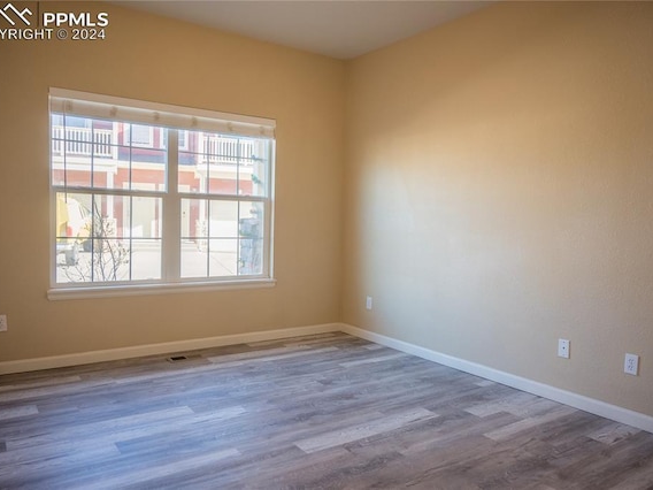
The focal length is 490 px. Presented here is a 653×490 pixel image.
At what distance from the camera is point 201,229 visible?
14.4 ft

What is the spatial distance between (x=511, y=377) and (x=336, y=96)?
3.14 meters

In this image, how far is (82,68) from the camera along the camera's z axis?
3713mm

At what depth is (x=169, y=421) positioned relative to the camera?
110 inches

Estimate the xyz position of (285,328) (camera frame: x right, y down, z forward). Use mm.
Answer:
(-398, 814, 4825)

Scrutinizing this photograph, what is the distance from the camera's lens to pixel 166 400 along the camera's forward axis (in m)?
3.09

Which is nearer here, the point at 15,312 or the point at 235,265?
the point at 15,312

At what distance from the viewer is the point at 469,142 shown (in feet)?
12.5

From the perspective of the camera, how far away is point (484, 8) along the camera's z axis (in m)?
3.64

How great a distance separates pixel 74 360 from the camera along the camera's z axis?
149 inches

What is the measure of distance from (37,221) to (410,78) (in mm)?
3191

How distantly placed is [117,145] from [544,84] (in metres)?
3.21

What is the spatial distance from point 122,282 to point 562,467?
11.0ft

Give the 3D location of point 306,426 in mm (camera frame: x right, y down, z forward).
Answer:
(-112, 1011, 2759)

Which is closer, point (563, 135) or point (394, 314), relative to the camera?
point (563, 135)

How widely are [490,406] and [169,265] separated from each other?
2.76 metres

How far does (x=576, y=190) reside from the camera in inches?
122

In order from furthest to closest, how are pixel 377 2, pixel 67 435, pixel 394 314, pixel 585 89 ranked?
1. pixel 394 314
2. pixel 377 2
3. pixel 585 89
4. pixel 67 435

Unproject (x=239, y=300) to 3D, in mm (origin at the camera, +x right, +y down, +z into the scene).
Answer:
(-800, 514, 4564)

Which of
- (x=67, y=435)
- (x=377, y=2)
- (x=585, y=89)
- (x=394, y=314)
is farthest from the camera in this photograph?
(x=394, y=314)

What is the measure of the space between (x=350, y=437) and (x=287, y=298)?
91.6 inches

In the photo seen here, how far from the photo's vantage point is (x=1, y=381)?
3389 mm

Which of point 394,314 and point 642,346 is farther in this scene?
point 394,314
